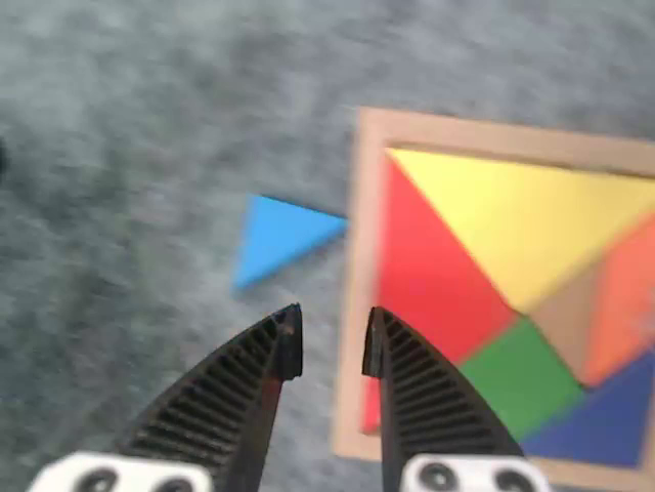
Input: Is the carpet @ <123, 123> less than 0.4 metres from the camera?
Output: Yep
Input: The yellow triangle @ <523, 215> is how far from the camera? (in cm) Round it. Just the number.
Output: 16
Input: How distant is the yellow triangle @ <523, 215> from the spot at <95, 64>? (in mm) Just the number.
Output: 169
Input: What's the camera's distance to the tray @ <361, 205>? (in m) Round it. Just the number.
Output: 0.17
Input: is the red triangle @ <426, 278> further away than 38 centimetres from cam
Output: Nope
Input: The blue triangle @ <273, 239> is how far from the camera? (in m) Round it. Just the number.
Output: 0.18
